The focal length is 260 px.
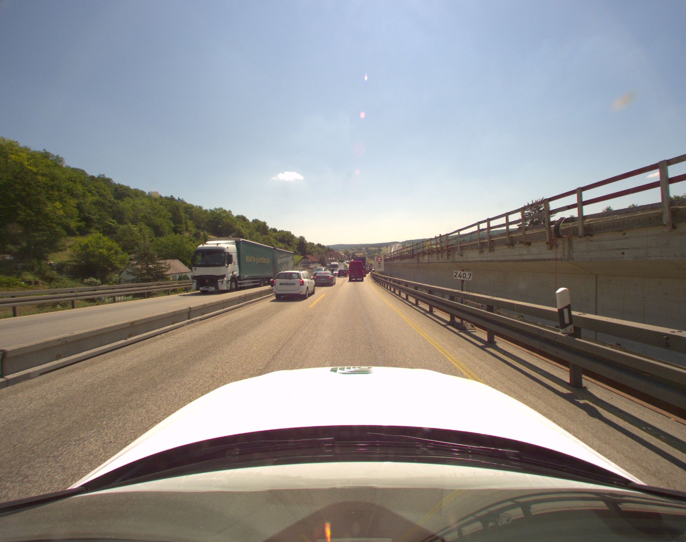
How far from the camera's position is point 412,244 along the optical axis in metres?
30.9

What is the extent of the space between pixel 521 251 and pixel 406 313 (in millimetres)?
6641

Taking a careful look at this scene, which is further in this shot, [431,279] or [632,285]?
[431,279]

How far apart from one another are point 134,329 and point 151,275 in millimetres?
47617

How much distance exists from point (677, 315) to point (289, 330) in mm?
10348

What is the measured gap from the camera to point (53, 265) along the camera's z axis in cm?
4810

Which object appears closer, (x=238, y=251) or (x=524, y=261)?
(x=524, y=261)

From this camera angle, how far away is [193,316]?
7.80 metres

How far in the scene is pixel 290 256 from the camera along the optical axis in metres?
34.1

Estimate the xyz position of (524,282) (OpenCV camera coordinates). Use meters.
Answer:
(8.85, 0.63, 12.84)

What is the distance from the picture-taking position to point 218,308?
928 centimetres

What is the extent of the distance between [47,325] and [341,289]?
14674mm

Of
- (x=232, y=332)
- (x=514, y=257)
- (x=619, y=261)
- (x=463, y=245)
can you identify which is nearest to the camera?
(x=232, y=332)

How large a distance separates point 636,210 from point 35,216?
7470 centimetres

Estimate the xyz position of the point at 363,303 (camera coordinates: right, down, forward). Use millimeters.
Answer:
(725, 1547, 11759)

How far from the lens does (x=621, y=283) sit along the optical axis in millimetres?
8268

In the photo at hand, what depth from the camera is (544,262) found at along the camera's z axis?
10.2m

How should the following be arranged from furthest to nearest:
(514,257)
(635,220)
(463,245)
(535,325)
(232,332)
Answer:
(463,245), (514,257), (635,220), (232,332), (535,325)

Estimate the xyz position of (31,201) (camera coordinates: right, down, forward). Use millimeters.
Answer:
(-56203, -11940, 45563)

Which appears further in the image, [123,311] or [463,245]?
[463,245]

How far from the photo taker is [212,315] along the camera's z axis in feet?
28.6

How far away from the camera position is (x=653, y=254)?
6.52 metres

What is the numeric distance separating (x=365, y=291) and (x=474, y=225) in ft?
26.3
